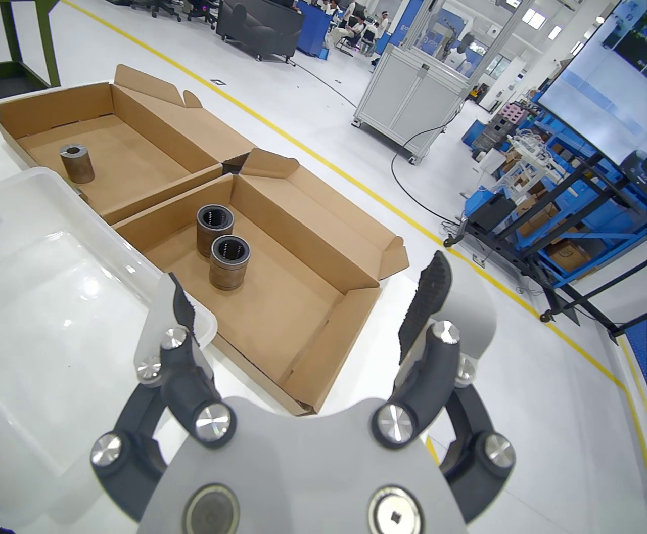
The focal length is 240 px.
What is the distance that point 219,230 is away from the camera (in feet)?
1.132

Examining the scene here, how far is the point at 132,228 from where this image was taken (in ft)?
1.032

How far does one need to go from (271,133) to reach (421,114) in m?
1.697

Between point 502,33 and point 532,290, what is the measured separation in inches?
90.07

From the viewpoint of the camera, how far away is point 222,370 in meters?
0.301

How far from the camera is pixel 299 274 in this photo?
43.1cm

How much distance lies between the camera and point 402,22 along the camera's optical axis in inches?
206.40

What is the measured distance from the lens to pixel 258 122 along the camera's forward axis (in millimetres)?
1978

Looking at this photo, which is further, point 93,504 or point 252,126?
point 252,126

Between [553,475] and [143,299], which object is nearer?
[143,299]

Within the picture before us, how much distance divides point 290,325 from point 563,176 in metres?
2.461

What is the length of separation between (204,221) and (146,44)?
3.135m

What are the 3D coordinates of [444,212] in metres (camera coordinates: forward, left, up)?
(2.270, -1.209, 0.421)

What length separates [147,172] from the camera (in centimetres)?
44.3

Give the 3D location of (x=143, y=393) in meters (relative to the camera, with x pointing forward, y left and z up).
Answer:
(0.076, 0.056, -0.045)

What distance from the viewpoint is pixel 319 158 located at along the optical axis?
1988 mm

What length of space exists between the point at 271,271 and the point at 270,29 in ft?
12.892

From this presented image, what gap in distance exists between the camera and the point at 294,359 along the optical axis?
13.51 inches

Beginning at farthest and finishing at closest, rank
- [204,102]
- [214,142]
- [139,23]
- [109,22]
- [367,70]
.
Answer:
[367,70] → [139,23] → [109,22] → [204,102] → [214,142]

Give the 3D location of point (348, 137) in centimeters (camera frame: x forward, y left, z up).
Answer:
(255.7, -33.1, 127.4)

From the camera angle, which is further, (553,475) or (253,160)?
(553,475)

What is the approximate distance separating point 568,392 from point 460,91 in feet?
8.791

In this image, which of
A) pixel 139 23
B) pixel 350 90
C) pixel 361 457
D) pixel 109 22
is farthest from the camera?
pixel 350 90
